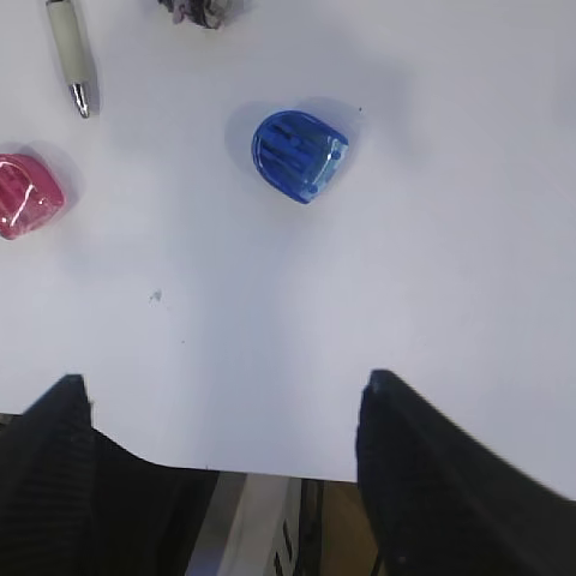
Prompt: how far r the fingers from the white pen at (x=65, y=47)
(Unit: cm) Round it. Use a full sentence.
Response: Right now, the white pen at (x=65, y=47) is 22 cm from the gripper tips.

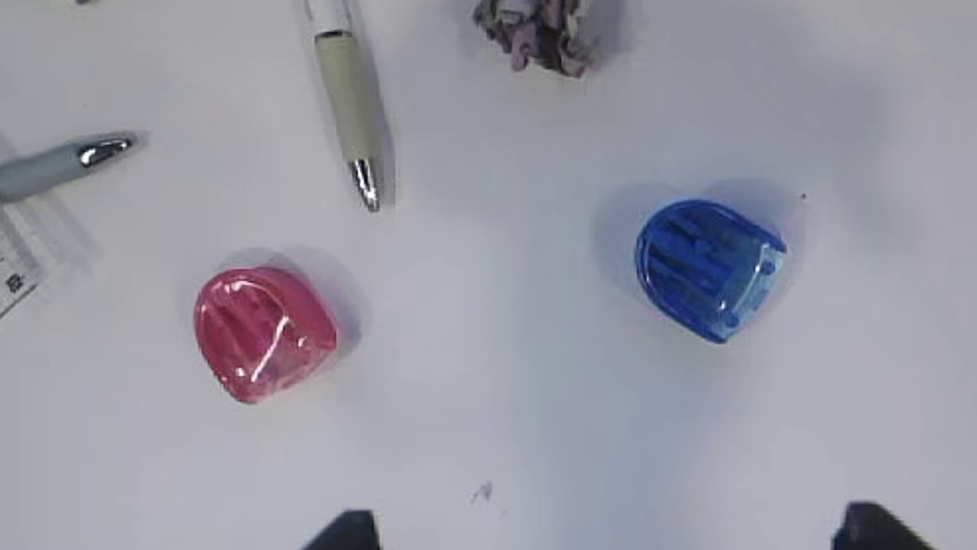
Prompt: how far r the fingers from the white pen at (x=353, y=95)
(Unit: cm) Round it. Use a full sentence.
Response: Right now, the white pen at (x=353, y=95) is 22 cm from the gripper tips.

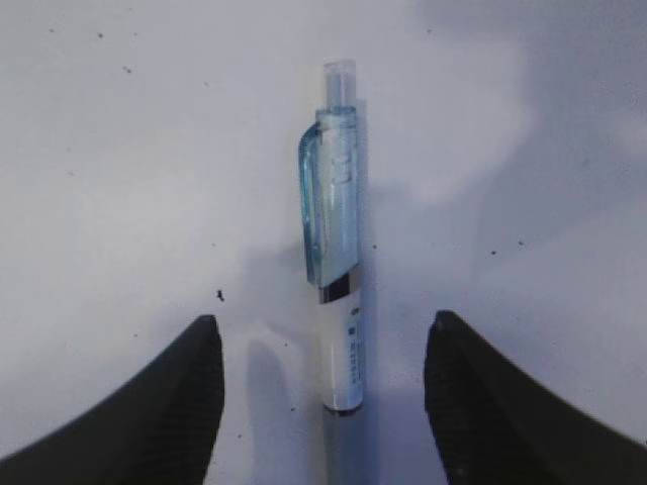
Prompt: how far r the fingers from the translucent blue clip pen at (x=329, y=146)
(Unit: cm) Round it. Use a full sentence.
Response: Right now, the translucent blue clip pen at (x=329, y=146) is 5 cm from the gripper tips.

